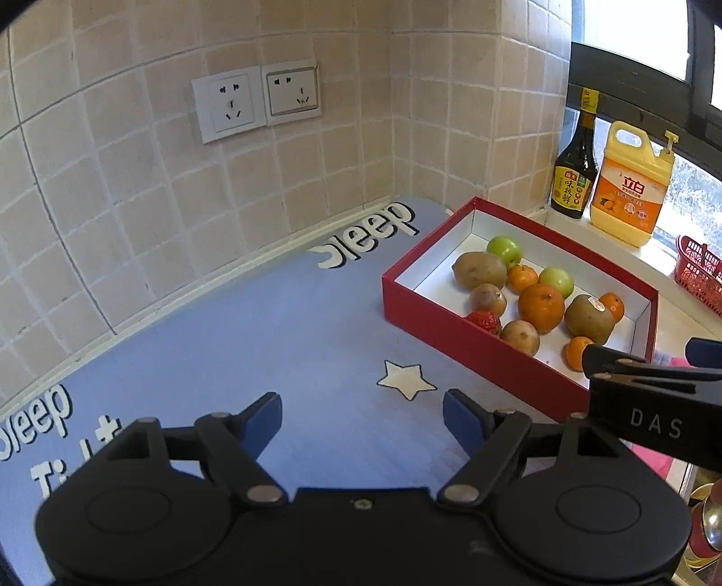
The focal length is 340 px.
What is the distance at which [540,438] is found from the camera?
0.268 ft

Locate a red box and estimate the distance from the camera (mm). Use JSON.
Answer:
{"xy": [456, 347], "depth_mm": 330}

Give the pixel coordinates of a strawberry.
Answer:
(484, 320)

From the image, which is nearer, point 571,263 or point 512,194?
point 571,263

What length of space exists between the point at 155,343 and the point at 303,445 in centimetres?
23.6

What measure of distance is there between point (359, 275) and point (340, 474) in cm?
26.8

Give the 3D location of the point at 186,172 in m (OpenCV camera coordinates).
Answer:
(-0.207, -0.163, 0.337)

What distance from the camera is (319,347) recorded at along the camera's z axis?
1.212 ft

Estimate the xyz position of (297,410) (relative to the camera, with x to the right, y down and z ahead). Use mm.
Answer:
(-61, 97, 313)

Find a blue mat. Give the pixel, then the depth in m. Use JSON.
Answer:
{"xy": [253, 343], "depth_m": 0.374}

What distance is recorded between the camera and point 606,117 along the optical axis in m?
0.427

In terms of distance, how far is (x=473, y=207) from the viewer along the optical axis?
1.477 ft

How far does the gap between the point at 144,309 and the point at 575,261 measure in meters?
0.582

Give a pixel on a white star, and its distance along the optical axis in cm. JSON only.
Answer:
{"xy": [406, 379], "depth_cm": 33.2}

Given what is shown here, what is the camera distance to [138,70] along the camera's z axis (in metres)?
0.228

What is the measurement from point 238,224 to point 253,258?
0.060 metres

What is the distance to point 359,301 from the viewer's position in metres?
0.420

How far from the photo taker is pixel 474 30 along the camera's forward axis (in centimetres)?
29.6

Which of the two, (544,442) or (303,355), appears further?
(303,355)

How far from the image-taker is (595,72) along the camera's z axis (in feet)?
1.296
